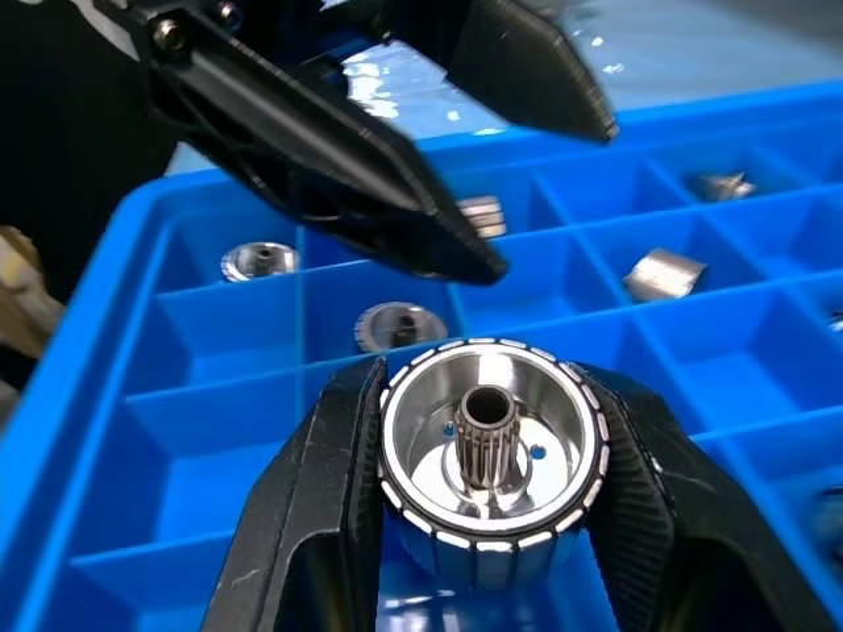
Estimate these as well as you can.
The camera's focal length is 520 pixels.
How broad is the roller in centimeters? around 3.3 centimetres
